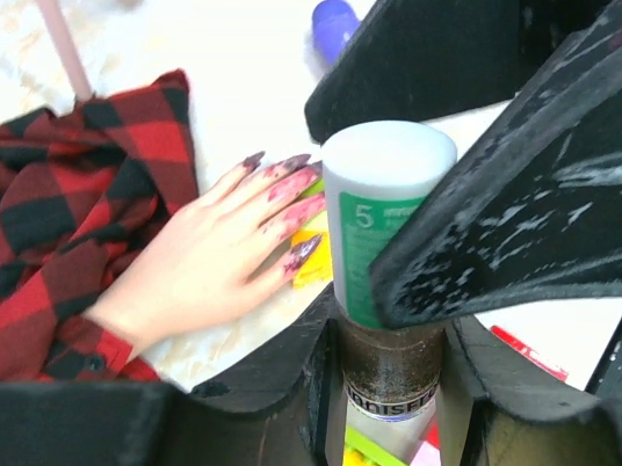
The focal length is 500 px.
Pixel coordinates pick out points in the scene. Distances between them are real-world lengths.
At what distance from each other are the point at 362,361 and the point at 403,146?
49 mm

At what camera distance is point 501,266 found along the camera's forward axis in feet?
0.258

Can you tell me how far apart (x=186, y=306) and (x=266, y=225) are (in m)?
0.075

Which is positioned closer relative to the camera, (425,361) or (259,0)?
(425,361)

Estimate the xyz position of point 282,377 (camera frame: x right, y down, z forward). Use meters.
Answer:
(-0.004, 0.023, 0.082)

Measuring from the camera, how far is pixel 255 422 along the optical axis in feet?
0.160

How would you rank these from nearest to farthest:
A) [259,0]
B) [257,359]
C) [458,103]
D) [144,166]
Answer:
[257,359], [458,103], [144,166], [259,0]

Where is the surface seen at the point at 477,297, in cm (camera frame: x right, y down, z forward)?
(2.8, 1.1, 8.2)

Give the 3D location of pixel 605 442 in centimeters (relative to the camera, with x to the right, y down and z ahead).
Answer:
(2.0, 1.4, 3.1)

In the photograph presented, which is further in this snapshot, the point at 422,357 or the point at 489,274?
the point at 422,357

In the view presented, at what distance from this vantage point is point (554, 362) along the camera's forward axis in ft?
1.206

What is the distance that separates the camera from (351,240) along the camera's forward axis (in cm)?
8.7

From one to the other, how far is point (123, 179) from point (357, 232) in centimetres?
33.0

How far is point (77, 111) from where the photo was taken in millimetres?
435

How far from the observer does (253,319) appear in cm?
39.9

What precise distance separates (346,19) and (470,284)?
1.374 ft

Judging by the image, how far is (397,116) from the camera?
0.451ft

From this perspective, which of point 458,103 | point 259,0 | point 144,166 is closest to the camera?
point 458,103

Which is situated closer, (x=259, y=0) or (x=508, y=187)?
(x=508, y=187)

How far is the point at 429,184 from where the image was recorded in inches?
3.05

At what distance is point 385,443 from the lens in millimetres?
356

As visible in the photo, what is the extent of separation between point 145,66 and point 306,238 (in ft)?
0.815

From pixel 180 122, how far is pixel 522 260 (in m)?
0.395
